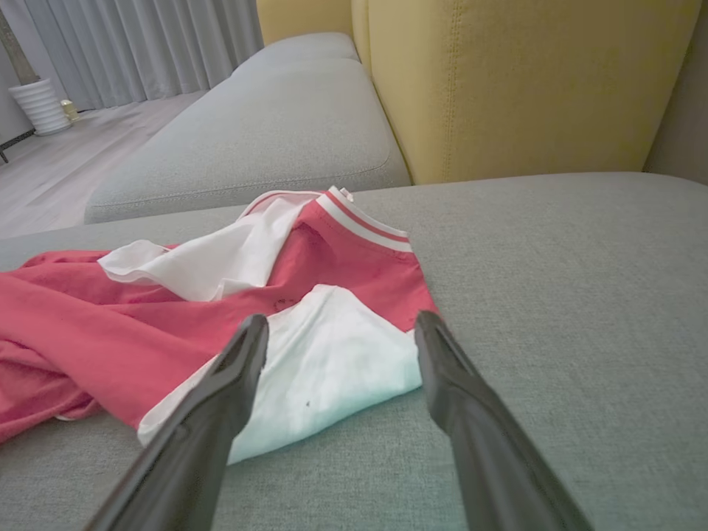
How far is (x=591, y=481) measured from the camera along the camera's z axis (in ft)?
0.491

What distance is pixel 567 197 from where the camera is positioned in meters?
0.355

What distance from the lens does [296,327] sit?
0.204 meters

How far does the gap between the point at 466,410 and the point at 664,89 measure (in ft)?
1.928

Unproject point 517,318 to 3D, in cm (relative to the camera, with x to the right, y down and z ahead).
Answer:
(9.9, 3.3, 22.3)

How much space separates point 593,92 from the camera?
0.458m

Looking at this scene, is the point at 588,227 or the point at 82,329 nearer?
the point at 82,329

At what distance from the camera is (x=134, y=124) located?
2679 mm

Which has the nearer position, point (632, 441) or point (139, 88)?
point (632, 441)

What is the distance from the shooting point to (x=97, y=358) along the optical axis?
0.187m

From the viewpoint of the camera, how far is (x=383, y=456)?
0.534 ft

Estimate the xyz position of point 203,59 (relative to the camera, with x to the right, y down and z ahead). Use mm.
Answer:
(-1366, -1872, 3350)

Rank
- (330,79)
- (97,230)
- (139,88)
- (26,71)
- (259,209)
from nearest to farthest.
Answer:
(259,209)
(97,230)
(330,79)
(26,71)
(139,88)

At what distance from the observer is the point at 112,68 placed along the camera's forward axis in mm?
3346

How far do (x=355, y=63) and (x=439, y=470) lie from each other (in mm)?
1472

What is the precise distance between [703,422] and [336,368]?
17.6cm

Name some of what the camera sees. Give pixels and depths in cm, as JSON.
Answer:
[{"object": "yellow backrest", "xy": [512, 80], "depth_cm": 45.1}]

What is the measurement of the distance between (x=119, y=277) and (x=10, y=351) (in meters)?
0.072
